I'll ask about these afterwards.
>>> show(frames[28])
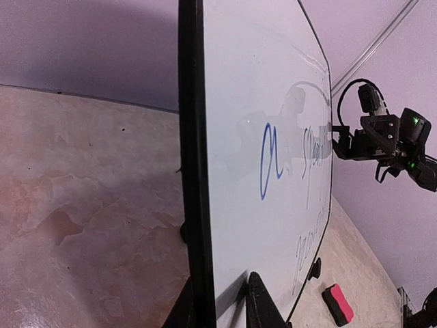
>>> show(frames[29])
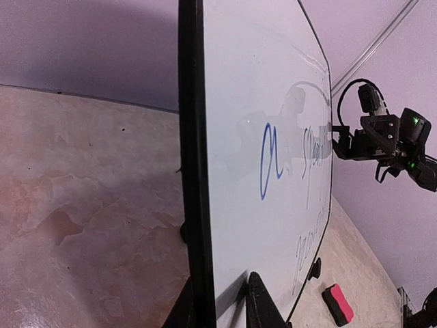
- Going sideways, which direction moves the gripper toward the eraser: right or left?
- right
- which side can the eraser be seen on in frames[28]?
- right
